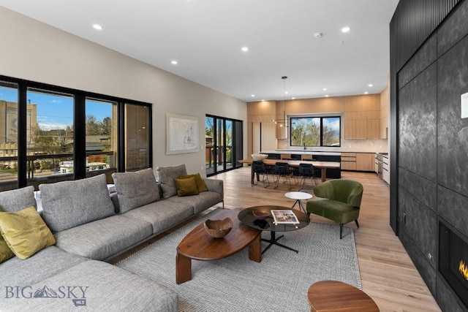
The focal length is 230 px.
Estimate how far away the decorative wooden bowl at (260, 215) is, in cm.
312.5
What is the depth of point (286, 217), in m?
2.970
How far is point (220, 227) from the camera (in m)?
2.742
